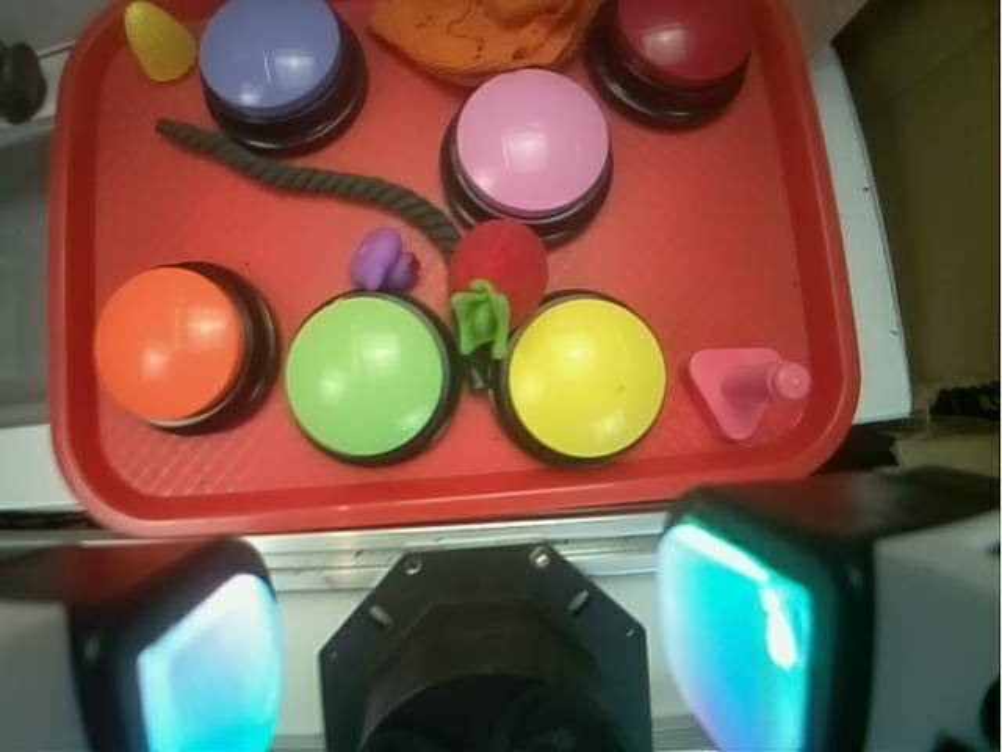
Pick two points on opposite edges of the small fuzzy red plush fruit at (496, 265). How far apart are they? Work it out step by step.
Physical span ~ 4.3 cm
Edge pixels: (458, 243), (544, 292)
Span in pixels = sqrt((544 - 458)**2 + (292 - 243)**2) = 99 px
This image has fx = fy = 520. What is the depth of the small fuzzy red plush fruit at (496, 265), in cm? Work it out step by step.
Distance from the camera = focal length * physical span / span in pixels = 520 * 4.3 / 99 = 22.6 cm
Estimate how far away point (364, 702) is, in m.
0.228
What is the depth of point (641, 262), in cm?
26.6
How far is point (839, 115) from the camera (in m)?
0.288
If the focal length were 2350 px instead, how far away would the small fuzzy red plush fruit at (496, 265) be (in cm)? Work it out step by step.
Distance from the camera = focal length * physical span / span in pixels = 2350 * 4.3 / 99 = 102.1 cm
